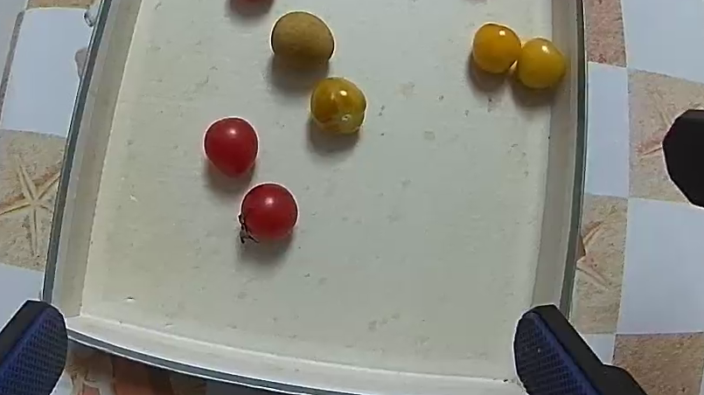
<question>For the small glossy yellow cherry tomato at (338, 104) to end up at the stray yellow fruit at (542, 65), does it shift right or left?</question>
<answer>right</answer>
<question>Is the small glossy yellow cherry tomato at (338, 104) too wide to fit between the fingers when they open to 1 centimeter? Return a boolean.</question>
<answer>true</answer>
